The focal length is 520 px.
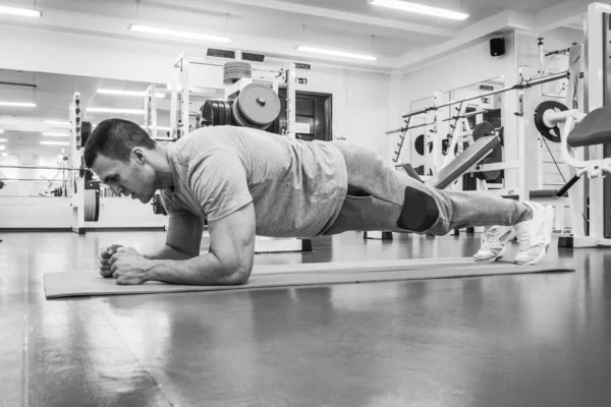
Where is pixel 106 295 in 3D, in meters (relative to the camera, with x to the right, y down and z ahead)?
(-0.54, 0.25, 1.41)

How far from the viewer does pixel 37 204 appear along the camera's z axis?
6.83m

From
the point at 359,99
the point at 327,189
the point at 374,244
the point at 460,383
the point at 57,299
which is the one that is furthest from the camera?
the point at 359,99

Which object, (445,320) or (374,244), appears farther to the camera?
(374,244)

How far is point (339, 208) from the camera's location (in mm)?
1730

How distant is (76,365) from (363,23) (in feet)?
24.0

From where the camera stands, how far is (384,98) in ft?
31.3

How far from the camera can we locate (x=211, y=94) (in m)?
7.63

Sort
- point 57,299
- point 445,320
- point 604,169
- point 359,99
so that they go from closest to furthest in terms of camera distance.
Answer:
point 445,320 < point 57,299 < point 604,169 < point 359,99

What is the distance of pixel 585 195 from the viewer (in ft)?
14.3

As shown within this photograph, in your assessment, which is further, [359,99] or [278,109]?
[359,99]

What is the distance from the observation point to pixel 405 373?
73cm

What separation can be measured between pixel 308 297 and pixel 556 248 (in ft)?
9.08

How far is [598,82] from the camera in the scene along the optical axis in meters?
3.46

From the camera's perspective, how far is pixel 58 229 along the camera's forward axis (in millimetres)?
6703

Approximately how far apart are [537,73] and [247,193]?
271 inches

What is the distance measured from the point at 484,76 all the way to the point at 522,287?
6877mm

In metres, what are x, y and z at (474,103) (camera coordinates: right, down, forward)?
(2.67, -1.59, 8.23)

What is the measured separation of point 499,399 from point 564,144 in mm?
3385

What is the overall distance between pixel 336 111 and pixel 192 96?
8.27ft

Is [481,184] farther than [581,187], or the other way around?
[481,184]

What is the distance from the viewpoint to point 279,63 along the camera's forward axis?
8594 mm

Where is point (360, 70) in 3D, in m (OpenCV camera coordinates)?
(0.99, -2.37, 9.25)
